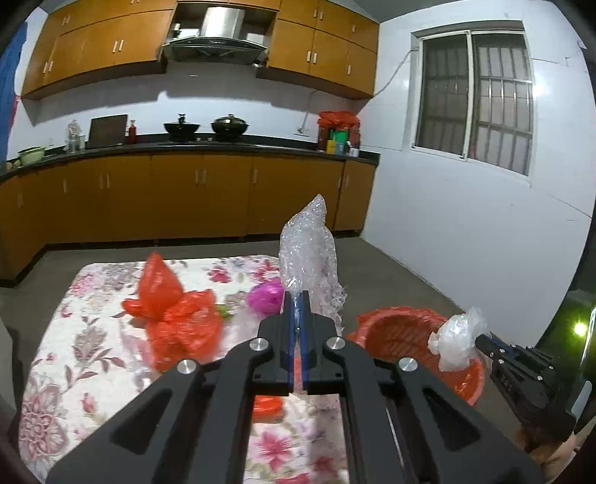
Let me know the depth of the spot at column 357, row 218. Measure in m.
2.229 metres
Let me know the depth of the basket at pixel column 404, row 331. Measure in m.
0.470 metres
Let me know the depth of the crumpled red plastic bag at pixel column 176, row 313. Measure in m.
0.285 metres
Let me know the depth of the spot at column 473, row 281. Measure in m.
1.229 metres
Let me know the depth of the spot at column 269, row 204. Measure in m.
1.822 metres
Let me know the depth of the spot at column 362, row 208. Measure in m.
2.195 metres
